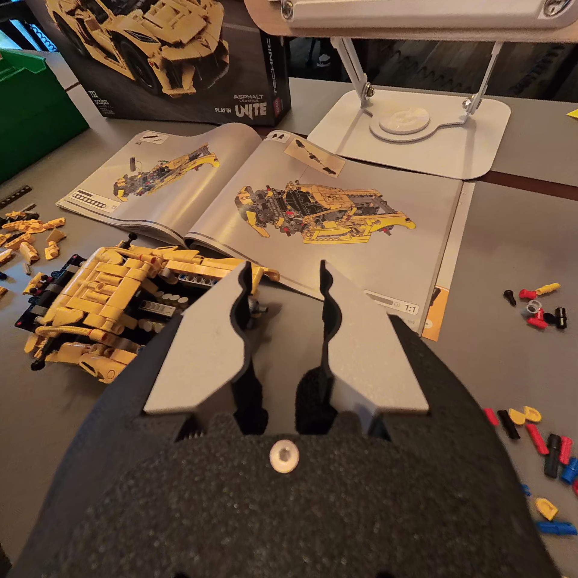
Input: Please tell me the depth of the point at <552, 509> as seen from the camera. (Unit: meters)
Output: 0.134 meters
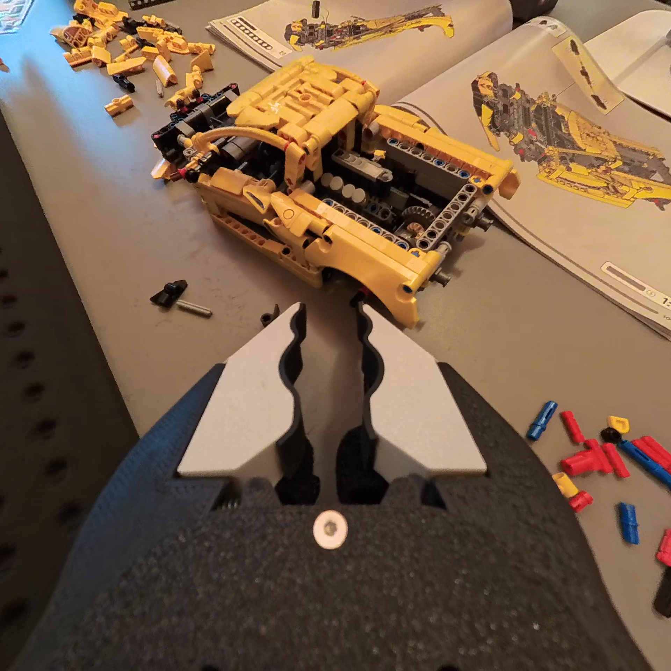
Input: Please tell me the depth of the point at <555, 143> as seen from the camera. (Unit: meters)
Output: 0.220 meters
